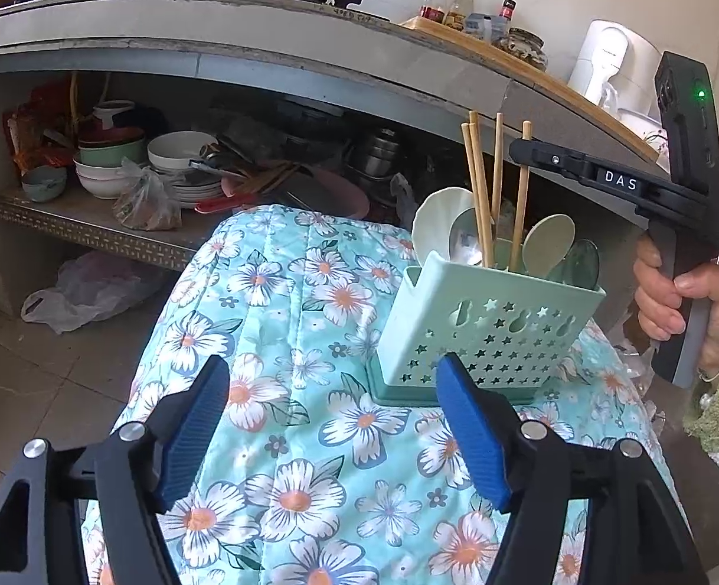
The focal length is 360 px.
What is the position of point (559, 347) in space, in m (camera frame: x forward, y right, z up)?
(0.307, 0.192, -0.055)

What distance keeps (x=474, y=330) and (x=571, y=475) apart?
207 millimetres

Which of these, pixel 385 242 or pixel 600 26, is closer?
pixel 385 242

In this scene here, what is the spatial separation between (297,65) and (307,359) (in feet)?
1.01

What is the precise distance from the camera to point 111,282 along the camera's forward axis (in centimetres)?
81.4

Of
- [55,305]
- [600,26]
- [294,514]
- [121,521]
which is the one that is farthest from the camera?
[55,305]

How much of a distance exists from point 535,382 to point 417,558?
21.5cm

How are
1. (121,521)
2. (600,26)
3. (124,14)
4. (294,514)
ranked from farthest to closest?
(600,26) → (124,14) → (294,514) → (121,521)

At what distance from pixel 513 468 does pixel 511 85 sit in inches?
16.56

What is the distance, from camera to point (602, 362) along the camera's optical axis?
16.78 inches

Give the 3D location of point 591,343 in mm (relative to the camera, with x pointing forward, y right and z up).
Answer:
(458, 347, -81)

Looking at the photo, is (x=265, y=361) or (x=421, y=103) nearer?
(x=265, y=361)

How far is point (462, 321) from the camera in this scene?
26.2 cm

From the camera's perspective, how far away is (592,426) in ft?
1.08

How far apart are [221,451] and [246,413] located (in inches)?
1.38

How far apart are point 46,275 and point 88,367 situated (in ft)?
1.18

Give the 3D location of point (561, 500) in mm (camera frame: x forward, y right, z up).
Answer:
(58, 43, -44)

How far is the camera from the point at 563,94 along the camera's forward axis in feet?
1.19

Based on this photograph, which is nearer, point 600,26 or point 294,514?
point 294,514

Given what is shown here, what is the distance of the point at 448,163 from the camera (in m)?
0.85

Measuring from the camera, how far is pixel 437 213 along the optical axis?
28.6 centimetres

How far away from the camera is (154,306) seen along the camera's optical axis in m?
0.89

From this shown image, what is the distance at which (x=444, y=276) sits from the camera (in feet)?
0.77
